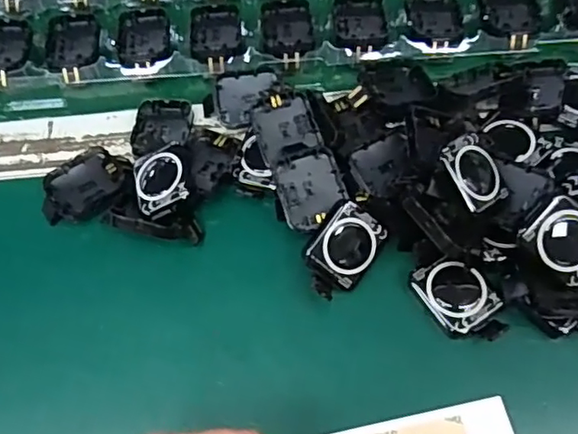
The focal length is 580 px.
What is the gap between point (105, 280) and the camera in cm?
30.7

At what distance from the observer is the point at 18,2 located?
0.377 m

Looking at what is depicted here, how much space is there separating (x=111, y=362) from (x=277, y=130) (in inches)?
5.92

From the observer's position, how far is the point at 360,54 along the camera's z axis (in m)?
0.357

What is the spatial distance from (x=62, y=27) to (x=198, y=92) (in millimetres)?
107

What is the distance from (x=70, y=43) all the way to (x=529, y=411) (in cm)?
33.2

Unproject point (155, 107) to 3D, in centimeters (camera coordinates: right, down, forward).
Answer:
(-8.0, -6.6, 34.3)

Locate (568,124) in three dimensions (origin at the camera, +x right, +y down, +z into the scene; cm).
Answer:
(15.2, -5.1, 32.9)

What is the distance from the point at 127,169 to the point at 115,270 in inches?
2.23

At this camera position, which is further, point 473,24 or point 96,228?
point 473,24

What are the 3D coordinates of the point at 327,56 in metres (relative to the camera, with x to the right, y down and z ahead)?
(0.023, -0.099, 0.358)

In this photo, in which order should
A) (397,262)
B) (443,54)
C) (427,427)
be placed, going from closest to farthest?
(427,427), (397,262), (443,54)

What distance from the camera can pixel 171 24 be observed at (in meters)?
0.366

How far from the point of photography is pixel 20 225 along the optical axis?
0.318 metres

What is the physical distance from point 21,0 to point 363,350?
1.033 feet

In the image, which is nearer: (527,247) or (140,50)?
(527,247)

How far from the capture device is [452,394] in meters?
0.292

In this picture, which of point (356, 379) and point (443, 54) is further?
point (443, 54)

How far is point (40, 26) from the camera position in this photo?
1.205 feet

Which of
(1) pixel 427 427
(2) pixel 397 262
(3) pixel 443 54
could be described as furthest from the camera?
(3) pixel 443 54

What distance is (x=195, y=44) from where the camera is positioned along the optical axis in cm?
36.1

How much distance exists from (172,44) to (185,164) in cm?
9.5

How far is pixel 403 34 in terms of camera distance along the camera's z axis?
36.2 cm
